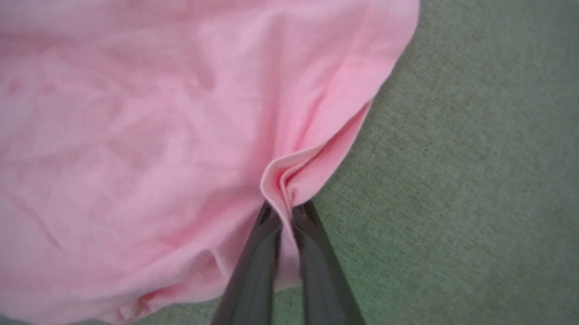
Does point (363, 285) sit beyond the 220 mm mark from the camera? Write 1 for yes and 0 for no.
0
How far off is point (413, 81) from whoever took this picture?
About 110 mm.
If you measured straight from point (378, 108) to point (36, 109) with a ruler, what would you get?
About 153 mm.
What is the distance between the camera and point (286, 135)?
About 96 mm.
